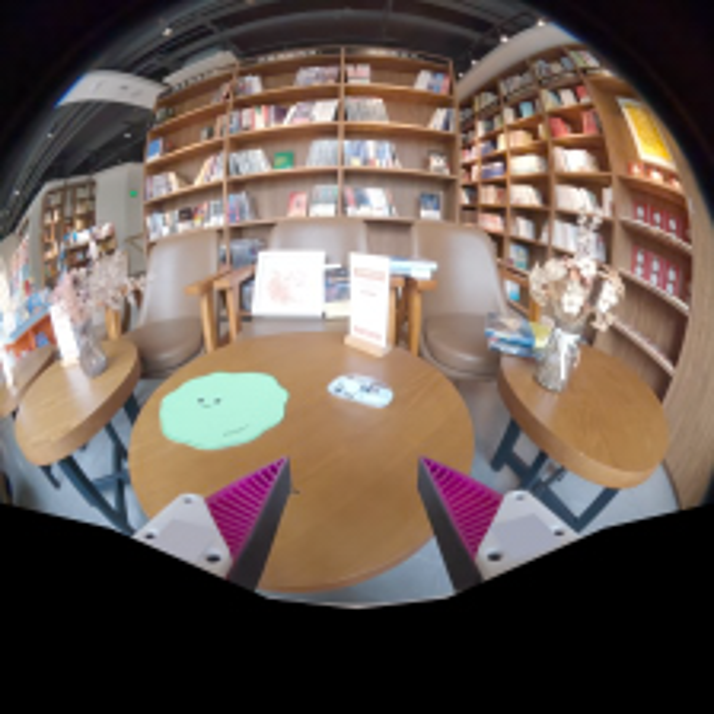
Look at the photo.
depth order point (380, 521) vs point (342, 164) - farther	Point (342, 164).
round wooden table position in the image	(352, 463)
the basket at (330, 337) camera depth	Not in view.
